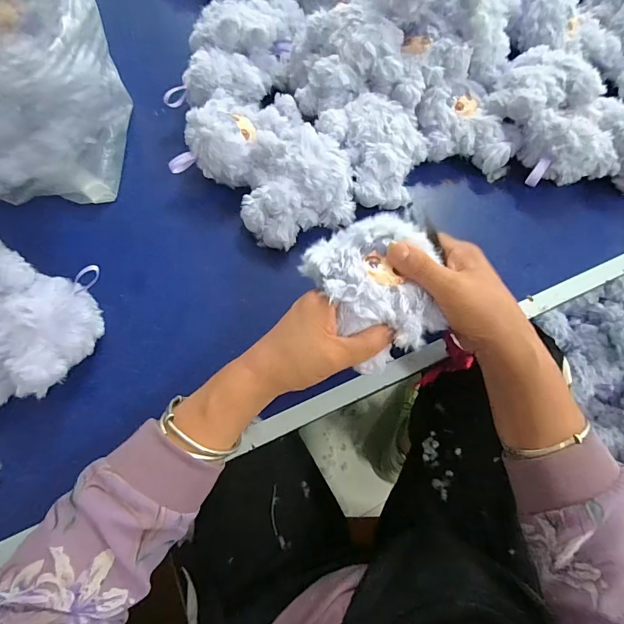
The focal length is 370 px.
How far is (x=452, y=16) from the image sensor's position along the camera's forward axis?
42.6 cm

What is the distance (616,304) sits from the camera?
0.890 m

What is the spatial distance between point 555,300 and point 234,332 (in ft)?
1.105

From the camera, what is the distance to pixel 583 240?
428 millimetres

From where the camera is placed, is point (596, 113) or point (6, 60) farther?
point (596, 113)

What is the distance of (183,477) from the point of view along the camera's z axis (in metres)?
0.294

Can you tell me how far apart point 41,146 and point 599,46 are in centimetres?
69.1

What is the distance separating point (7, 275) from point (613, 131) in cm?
62.1

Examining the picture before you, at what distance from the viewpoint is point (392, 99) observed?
0.420 metres

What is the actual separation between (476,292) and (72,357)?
0.343 meters

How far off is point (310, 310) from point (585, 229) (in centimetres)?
35.8

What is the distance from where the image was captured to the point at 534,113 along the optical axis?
414 millimetres

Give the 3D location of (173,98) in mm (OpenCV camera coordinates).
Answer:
(-166, -257, 450)

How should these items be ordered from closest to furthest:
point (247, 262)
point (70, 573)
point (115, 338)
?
point (70, 573), point (115, 338), point (247, 262)

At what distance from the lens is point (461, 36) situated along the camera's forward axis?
1.378 ft

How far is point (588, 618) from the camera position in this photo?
0.269 metres

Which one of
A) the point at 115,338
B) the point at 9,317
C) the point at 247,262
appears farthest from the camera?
the point at 247,262

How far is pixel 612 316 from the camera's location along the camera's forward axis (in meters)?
0.857

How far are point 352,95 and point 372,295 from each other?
0.264m

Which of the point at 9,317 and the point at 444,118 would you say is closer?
the point at 9,317

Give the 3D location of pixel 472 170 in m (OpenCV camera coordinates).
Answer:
(0.194, -0.171, 0.452)

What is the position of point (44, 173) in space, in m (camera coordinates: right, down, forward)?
(-0.297, -0.154, 0.416)

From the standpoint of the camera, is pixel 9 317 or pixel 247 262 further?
pixel 247 262
